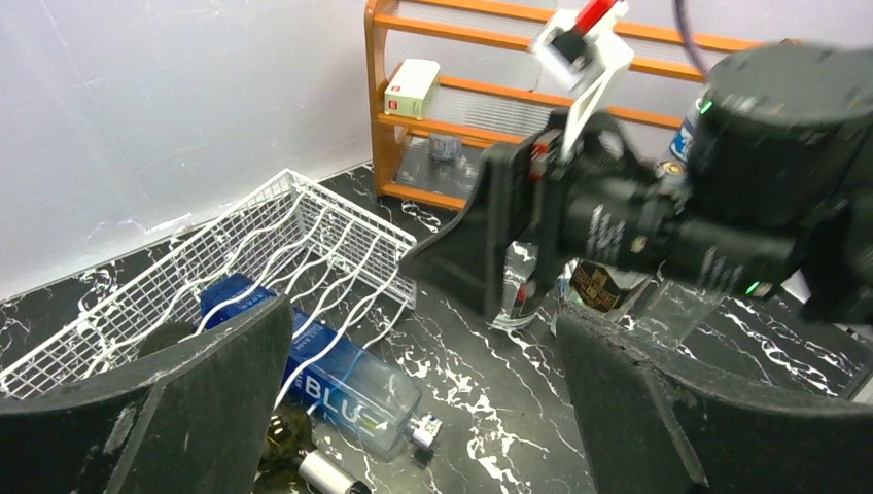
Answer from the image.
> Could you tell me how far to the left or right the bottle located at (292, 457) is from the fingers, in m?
Left: 0.129 m.
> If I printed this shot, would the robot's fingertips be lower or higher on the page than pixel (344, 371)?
Higher.
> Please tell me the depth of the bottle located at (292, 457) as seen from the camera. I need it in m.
0.430 m.
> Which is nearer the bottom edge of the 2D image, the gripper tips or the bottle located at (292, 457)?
The bottle located at (292, 457).
